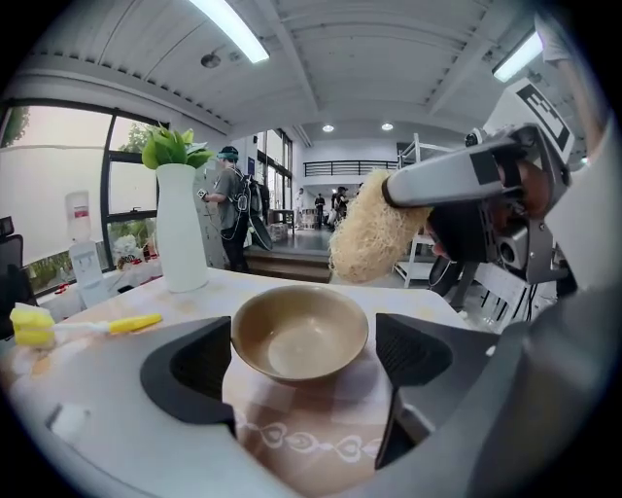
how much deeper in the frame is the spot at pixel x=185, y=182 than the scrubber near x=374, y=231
It's 4.4 in deeper.

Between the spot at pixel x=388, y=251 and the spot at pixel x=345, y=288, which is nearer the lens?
Closer: the spot at pixel x=388, y=251

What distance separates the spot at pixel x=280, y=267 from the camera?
About 95.3 in from the camera.

